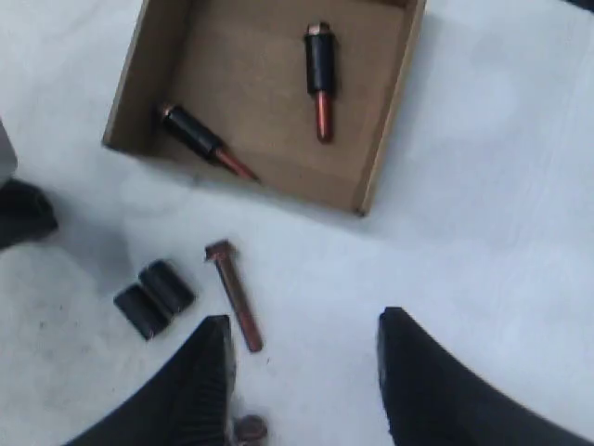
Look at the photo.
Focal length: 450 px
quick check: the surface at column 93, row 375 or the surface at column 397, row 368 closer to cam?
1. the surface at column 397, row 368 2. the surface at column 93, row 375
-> 1
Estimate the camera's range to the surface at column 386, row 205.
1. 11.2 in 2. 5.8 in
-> 1
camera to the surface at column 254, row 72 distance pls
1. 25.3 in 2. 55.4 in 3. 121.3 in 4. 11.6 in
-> 4
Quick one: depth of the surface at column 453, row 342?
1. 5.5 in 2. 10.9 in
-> 2
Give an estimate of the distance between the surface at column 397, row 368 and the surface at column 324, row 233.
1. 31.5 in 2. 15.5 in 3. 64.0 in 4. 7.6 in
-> 4
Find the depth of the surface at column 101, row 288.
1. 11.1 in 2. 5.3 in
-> 1
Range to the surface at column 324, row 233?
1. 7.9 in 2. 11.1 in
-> 2
